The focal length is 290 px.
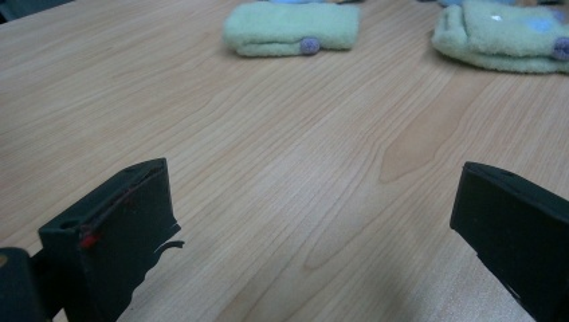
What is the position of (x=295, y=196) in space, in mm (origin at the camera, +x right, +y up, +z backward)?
(6, -18, -145)

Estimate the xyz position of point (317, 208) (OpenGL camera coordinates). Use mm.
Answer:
(16, -23, -139)

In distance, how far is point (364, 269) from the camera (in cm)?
11.8

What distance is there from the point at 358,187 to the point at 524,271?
0.268 ft

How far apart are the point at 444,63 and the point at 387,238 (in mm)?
157

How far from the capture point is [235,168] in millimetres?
161

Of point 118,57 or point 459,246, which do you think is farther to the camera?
point 118,57

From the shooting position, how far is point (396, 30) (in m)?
0.258

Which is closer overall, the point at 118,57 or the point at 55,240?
the point at 55,240

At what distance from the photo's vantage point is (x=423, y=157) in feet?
0.511

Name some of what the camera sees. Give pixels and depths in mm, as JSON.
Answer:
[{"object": "cuff", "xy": [289, 28], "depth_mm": 234}]

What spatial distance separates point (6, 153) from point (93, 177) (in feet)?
0.243

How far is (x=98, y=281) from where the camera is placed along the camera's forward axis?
60 millimetres

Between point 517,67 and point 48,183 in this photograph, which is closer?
point 48,183

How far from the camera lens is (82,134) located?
0.633ft

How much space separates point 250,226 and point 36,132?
174 mm

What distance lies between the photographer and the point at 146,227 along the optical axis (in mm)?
76

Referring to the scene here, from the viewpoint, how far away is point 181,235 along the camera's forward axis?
0.444ft
